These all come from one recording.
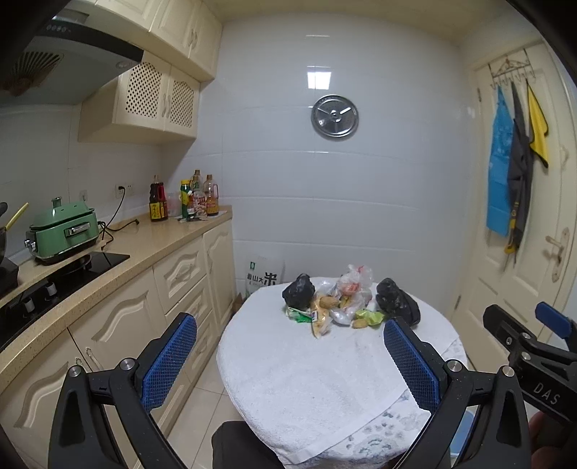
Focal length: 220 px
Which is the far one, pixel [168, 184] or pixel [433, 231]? pixel [168, 184]
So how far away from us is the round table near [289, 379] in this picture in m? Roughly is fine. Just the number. 0.4
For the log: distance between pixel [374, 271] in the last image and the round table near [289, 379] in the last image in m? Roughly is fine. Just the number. 1.3
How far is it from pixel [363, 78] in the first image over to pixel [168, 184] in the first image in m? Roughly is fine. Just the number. 1.6
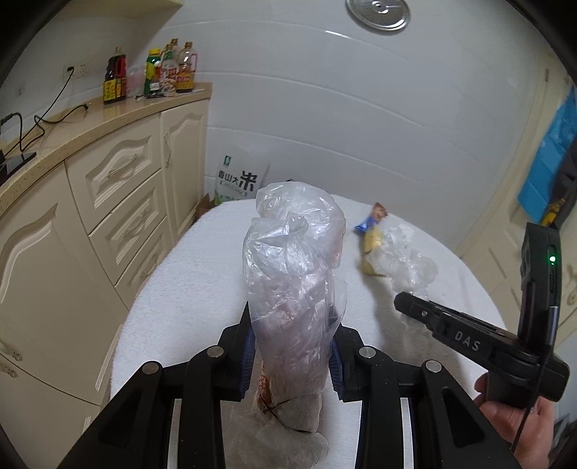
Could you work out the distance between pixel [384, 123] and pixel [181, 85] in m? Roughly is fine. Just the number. 0.9
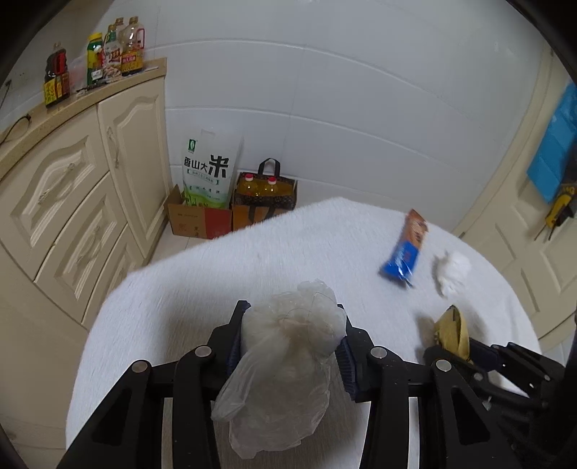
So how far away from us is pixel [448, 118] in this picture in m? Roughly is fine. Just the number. 0.6
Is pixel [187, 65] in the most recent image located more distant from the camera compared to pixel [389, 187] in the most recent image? no
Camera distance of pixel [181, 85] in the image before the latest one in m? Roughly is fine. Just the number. 0.7
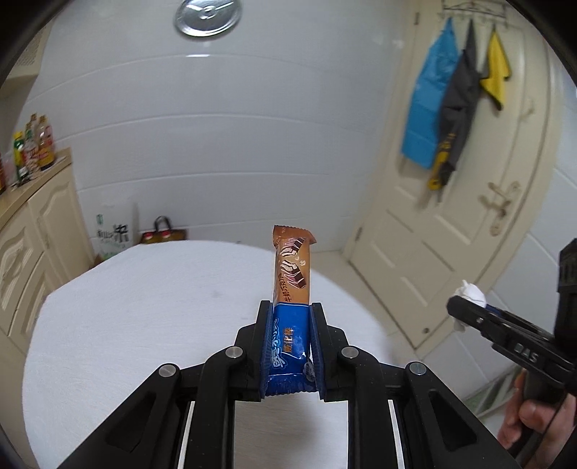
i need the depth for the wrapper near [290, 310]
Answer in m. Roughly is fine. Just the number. 0.1
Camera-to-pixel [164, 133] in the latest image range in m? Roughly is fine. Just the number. 0.7
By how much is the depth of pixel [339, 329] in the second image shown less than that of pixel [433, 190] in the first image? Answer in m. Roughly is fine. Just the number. 1.1
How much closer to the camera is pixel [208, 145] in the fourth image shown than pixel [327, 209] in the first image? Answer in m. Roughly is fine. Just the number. 0.7
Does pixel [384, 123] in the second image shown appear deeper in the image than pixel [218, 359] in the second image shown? yes
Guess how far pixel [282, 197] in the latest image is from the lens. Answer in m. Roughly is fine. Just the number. 1.0
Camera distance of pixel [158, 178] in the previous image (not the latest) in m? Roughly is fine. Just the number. 0.7
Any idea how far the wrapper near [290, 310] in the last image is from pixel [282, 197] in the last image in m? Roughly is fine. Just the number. 0.9
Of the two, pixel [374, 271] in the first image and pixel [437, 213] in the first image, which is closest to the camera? pixel [437, 213] in the first image
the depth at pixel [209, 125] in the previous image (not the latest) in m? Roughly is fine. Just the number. 0.7
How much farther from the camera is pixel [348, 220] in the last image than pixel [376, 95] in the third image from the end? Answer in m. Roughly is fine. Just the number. 0.4
